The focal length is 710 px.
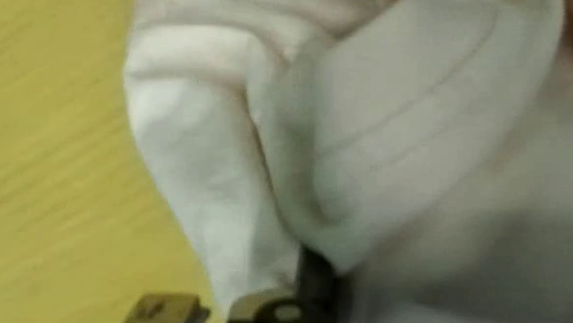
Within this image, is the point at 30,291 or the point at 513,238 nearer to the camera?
the point at 513,238

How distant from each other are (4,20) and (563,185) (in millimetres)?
224

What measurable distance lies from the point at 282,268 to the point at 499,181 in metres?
0.07

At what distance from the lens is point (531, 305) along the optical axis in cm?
14.6

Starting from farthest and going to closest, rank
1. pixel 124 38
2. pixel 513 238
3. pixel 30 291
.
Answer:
pixel 30 291 → pixel 124 38 → pixel 513 238

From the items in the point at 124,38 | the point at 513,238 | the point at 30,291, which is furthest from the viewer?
the point at 30,291

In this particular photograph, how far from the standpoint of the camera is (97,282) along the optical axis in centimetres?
31.4

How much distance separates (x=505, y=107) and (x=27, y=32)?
0.20m

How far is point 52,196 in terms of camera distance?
30.7 centimetres

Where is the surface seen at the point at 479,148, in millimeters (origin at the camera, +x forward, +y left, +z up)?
(152, -42, 3)

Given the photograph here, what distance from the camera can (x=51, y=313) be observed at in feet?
1.07

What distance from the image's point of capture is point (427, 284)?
0.15m

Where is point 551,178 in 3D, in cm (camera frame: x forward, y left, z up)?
(14.9, -5.7, -0.4)

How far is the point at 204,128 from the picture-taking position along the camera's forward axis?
0.22m

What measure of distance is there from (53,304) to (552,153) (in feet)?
0.80

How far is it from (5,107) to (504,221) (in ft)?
0.72

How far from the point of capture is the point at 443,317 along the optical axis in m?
0.15

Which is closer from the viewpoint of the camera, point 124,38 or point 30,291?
point 124,38

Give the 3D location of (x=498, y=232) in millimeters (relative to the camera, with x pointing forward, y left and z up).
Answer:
(148, -45, -15)

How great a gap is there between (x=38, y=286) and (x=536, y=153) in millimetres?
241

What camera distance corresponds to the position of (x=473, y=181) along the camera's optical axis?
152 mm

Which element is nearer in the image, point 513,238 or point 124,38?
point 513,238

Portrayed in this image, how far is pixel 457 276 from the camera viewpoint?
0.485 ft
